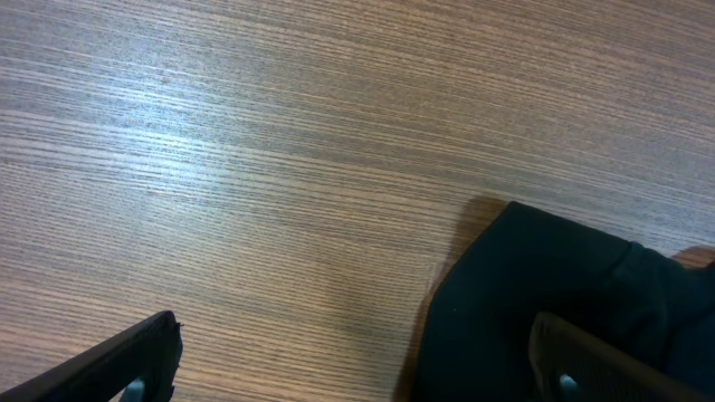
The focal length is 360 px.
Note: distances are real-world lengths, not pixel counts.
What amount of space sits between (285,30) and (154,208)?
0.396 feet

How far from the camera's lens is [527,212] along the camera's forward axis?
0.206m

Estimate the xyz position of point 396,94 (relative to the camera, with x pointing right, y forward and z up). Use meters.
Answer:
(0.021, 0.204, 0.061)

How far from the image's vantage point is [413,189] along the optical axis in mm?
207

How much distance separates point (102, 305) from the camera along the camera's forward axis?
19.7cm

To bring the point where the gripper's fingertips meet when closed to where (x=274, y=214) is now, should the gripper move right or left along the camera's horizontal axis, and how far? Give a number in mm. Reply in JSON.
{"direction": "left", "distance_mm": 46}

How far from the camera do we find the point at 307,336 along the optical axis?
0.206m

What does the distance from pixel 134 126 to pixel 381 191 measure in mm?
139

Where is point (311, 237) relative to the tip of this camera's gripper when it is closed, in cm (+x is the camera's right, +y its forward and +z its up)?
(-2.5, 10.9, 1.4)

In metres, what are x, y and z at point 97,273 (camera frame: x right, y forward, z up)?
(-0.142, 0.196, -0.039)

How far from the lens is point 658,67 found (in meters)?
0.215

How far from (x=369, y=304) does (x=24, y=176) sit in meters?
0.199

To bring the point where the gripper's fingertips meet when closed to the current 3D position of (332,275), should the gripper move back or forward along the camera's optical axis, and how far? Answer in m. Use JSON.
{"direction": "forward", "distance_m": 0.110}

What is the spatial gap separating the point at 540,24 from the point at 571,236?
12.4 cm

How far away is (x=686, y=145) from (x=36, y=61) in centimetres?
37.3

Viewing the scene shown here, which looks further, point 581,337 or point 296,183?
point 296,183

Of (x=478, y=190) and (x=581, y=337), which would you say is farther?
(x=478, y=190)

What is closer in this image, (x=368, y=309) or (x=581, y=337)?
(x=581, y=337)

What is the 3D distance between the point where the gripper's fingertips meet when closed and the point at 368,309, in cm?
11.6

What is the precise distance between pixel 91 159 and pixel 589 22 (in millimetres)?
292

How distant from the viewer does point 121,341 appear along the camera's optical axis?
74mm

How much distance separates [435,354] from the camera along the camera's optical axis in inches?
8.25

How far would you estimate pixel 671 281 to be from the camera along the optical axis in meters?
0.211

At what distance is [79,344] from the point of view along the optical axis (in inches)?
7.74

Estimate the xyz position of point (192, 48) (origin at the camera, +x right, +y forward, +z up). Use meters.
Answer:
(-0.090, 0.195, 0.083)
